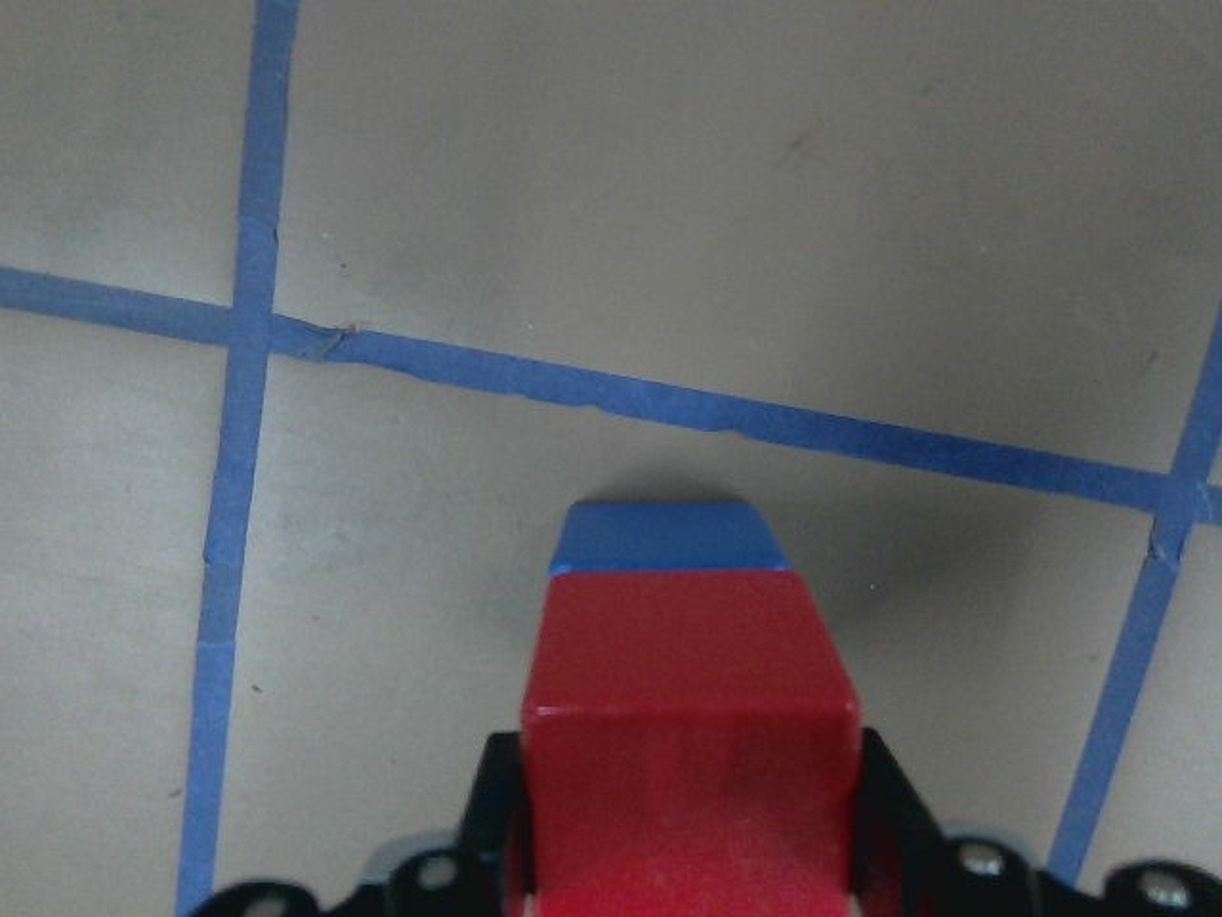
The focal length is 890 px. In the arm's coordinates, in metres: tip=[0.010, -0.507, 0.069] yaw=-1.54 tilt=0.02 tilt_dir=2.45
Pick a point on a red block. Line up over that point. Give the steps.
Red block: at (694, 730)
Where the gripper would land: (680, 778)
Error right in the image ≈ 0.001 m
Error up in the image ≈ 0.019 m
Image right, in the arm's axes = (cos(yaw), sin(yaw)) = (cos(-1.54), sin(-1.54)) = (0.031, -1.000)
Image up, in the arm's axes = (-sin(yaw), cos(yaw)) = (1.000, 0.031)
Move = error right × image right + error up × image up = 0.001 × (0.031, -1.000) + 0.019 × (1.000, 0.031) = (0.019, 0.000) m
Target = tip + move = (0.010, -0.507) + (0.019, 0.000) = (0.029, -0.507) m
Length of the move = √(0.019² + 0.000²) = 0.019 m
Lined up before the move (within 0.02 m)? 0.019 < 0.02, so yes
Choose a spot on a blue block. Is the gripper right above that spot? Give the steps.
Blue block: at (608, 535)
Where the gripper would land: (680, 778)
Error right in the image ≈ -0.014 m
Error up in the image ≈ 0.034 m
Image right, in the arm's axes = (cos(yaw), sin(yaw)) = (cos(-1.54), sin(-1.54)) = (0.031, -1.000)
Image up, in the arm's axes = (-sin(yaw), cos(yaw)) = (1.000, 0.031)
Move = error right × image right + error up × image up = -0.014 × (0.031, -1.000) + 0.034 × (1.000, 0.031) = (0.034, 0.015) m
Target = tip + move = (0.010, -0.507) + (0.034, 0.015) = (0.044, -0.492) m
Length of the move = √(0.034² + 0.015²) = 0.037 m
Lined up (within 0.02 m)? 0.037 ≥ 0.02, so no
